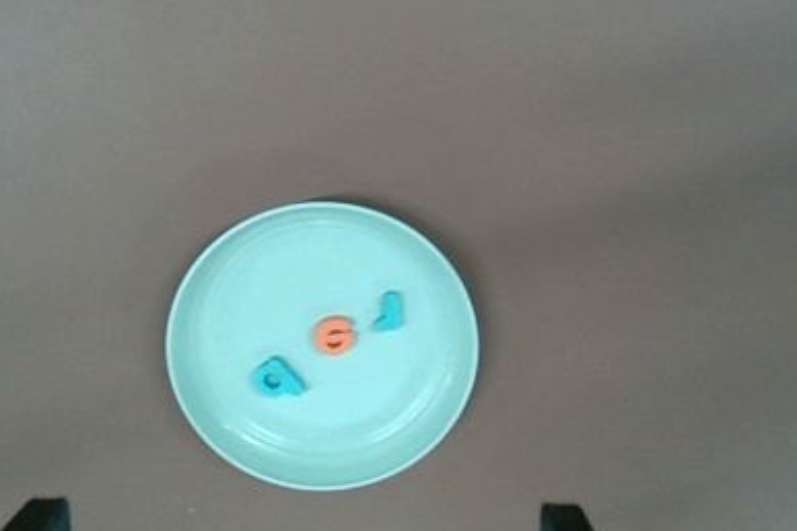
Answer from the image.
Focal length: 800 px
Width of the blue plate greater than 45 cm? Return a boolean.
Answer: False
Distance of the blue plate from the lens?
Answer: It's 52.4 cm away.
